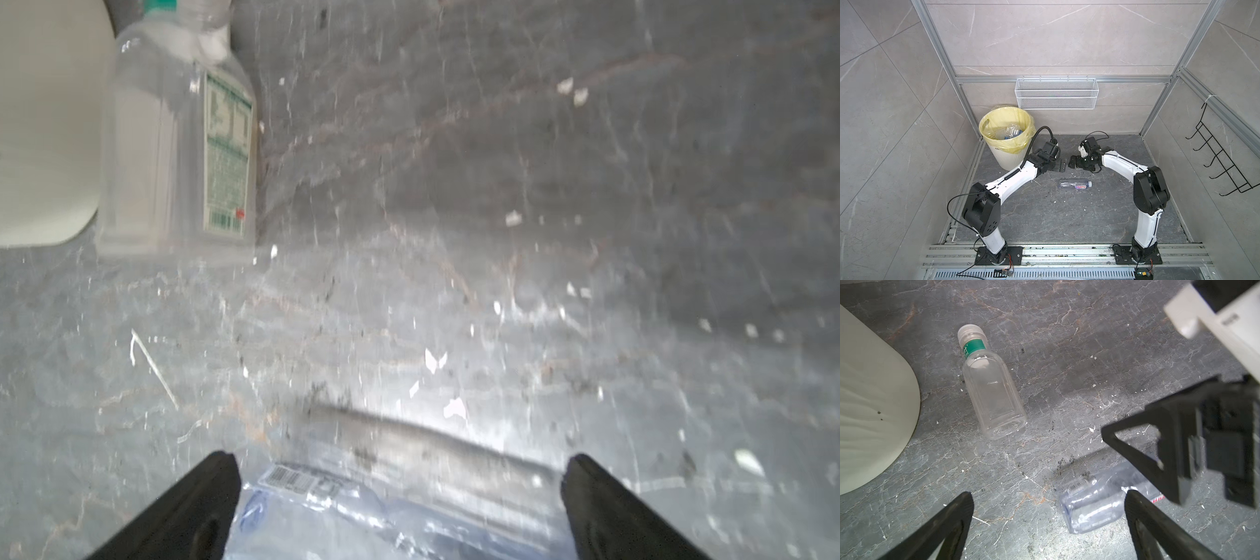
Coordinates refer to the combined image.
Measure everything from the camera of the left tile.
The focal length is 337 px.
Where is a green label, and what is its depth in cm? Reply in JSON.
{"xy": [227, 160], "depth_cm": 17.2}
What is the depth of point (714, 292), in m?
0.126
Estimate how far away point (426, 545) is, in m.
0.180
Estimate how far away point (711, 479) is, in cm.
13.1
